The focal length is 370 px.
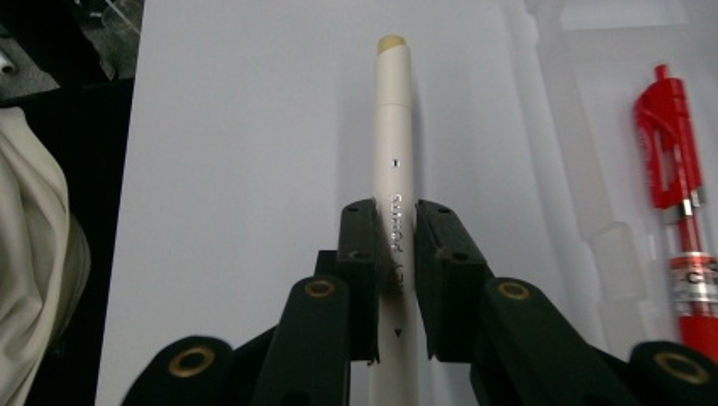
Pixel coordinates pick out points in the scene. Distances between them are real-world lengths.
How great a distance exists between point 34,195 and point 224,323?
0.671 feet

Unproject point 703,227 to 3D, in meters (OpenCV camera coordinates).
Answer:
(0.115, 0.008, 0.122)

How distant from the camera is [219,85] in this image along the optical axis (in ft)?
0.51

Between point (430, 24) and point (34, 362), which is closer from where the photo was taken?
point (430, 24)

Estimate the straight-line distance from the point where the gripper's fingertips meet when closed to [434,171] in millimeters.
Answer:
38

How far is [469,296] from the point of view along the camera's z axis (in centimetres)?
6.8

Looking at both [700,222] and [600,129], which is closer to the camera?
[700,222]

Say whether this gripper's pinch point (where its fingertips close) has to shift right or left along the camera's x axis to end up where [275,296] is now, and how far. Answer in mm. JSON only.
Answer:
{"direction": "left", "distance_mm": 37}

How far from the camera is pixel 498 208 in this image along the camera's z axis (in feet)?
0.44

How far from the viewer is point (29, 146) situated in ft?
0.84

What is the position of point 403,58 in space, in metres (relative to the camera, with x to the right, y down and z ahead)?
(0.013, -0.041, 0.105)

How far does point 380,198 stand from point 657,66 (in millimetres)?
132

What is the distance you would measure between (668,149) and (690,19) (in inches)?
2.95

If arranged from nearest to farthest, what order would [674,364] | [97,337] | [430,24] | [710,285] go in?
[674,364]
[710,285]
[430,24]
[97,337]

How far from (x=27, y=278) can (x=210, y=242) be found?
155 mm

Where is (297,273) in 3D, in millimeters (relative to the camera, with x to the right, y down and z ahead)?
(-21, 25, 129)

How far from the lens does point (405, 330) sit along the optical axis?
83 mm

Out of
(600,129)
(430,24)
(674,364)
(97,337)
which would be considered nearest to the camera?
(674,364)

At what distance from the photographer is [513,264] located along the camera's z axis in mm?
127

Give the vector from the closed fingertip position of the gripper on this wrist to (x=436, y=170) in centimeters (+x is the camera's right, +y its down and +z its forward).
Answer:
(2.1, -1.9, 2.7)

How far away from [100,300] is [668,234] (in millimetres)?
298

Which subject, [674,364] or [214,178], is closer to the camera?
[674,364]

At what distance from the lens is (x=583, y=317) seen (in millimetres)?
120

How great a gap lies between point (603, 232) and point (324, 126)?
11.0 cm

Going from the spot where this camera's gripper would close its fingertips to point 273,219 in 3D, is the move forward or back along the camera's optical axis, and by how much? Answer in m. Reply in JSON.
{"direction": "forward", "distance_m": 0.023}

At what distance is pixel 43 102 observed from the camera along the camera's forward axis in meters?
0.31

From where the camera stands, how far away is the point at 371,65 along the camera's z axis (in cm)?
15.7
